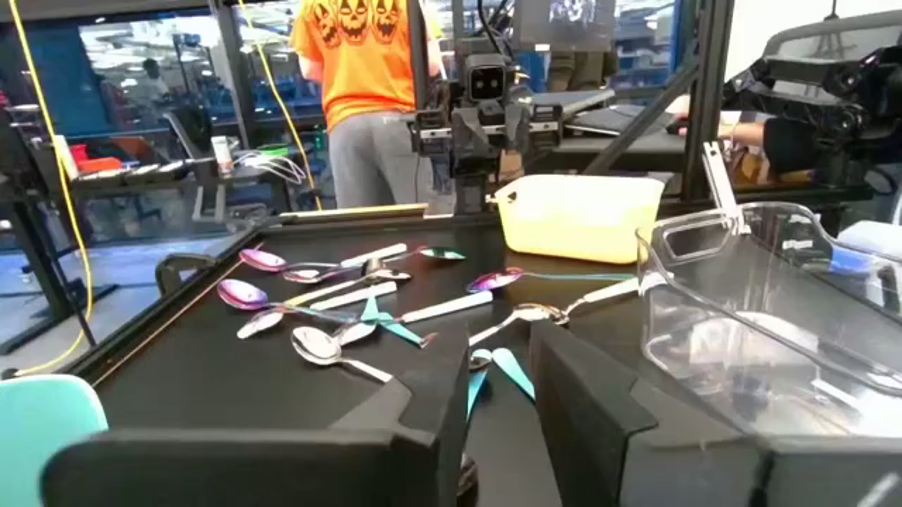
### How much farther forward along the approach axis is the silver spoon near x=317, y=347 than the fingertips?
0.263 metres

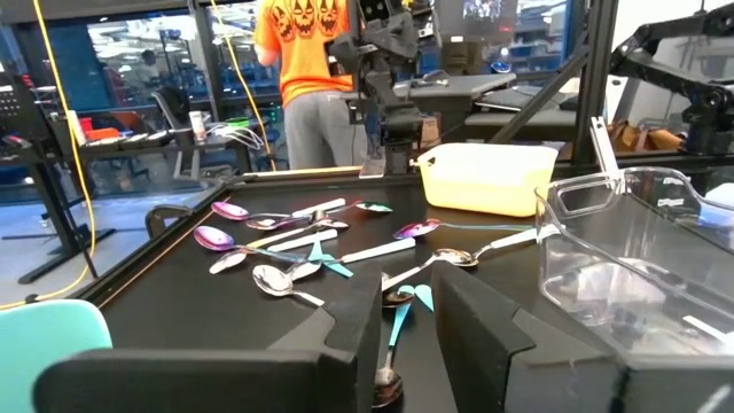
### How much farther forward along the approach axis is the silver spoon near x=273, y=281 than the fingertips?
0.268 metres

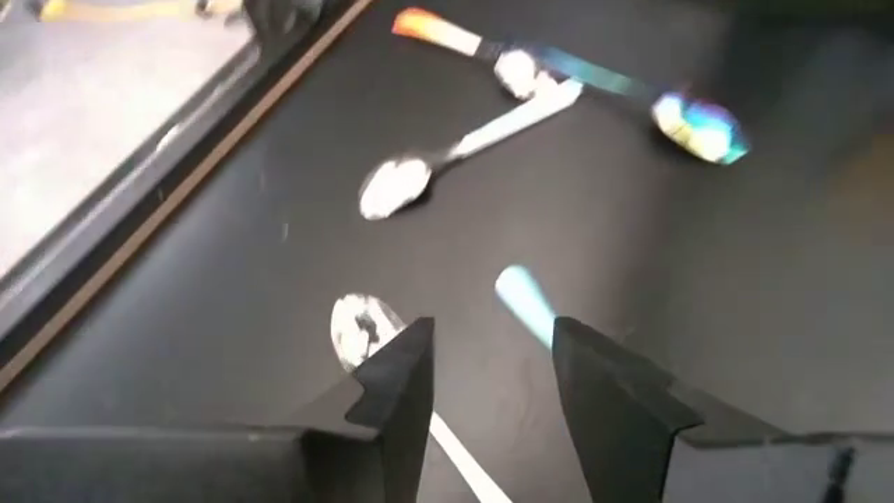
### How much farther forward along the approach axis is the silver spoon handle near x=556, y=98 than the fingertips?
0.247 metres

